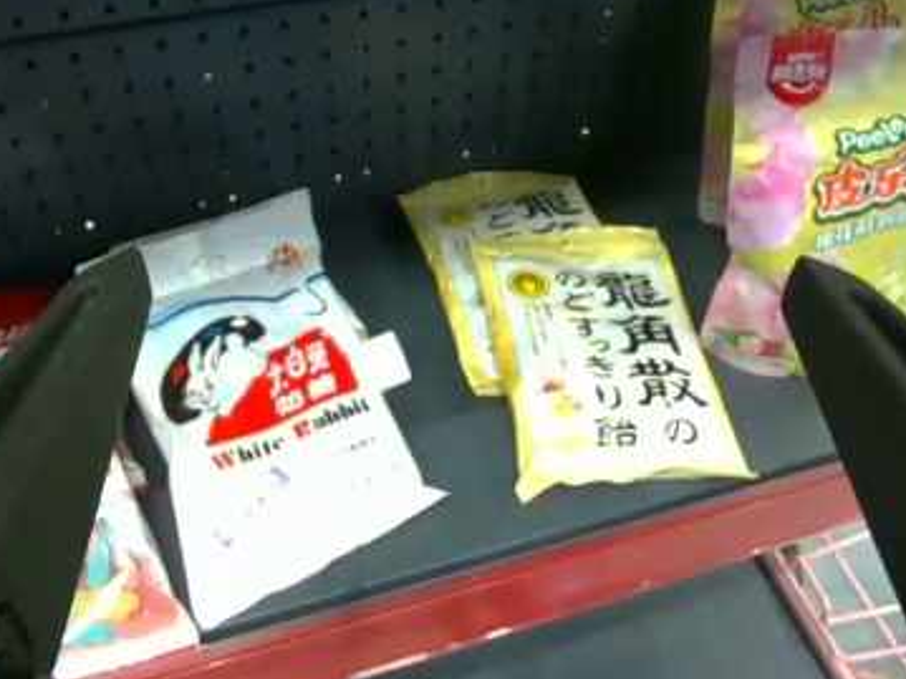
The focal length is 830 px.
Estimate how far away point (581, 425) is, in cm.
45.1
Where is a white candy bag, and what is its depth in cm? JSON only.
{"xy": [296, 480], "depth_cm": 42.2}
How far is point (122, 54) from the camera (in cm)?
47.5
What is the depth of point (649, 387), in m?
0.469
